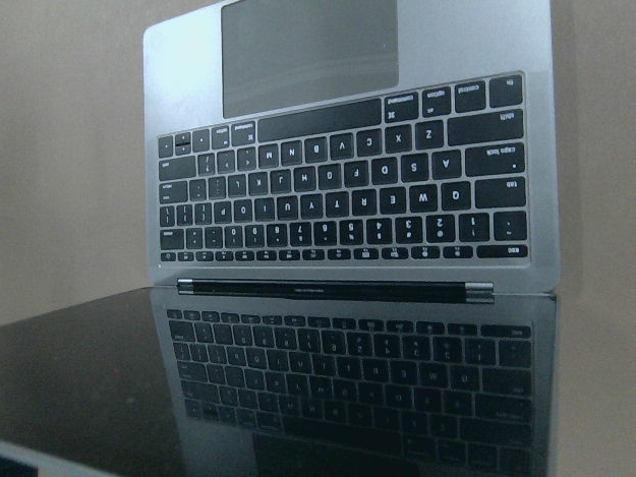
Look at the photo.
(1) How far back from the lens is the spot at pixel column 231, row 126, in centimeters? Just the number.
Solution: 35.4
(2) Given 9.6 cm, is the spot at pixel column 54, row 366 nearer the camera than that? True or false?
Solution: false
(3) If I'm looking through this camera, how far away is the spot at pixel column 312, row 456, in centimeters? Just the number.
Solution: 14.2
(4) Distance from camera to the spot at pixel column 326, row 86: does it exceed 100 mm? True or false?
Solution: true
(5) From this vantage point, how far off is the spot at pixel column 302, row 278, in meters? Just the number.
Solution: 0.320
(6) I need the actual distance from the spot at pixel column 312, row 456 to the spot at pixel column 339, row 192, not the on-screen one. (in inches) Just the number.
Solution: 7.6
